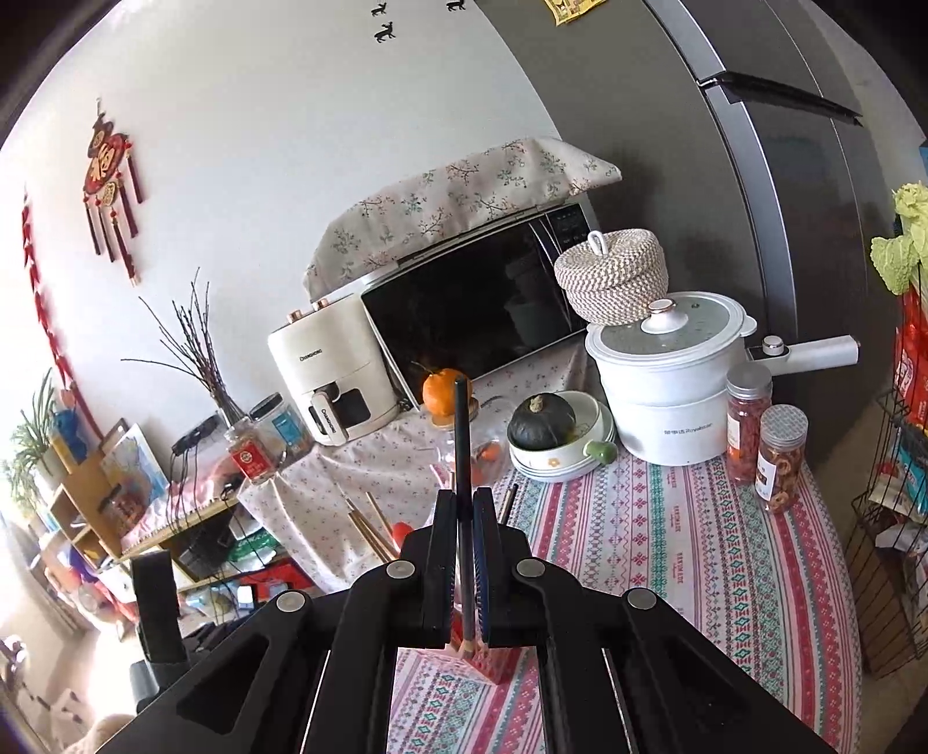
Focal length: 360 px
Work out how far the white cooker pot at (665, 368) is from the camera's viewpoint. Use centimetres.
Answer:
That's 34.4 cm.
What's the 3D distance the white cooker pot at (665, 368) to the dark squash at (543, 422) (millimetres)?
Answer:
Somewhere around 199 mm.
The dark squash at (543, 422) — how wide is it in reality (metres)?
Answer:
About 0.098 m.
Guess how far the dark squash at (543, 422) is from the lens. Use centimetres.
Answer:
It's about 49.9 cm away.
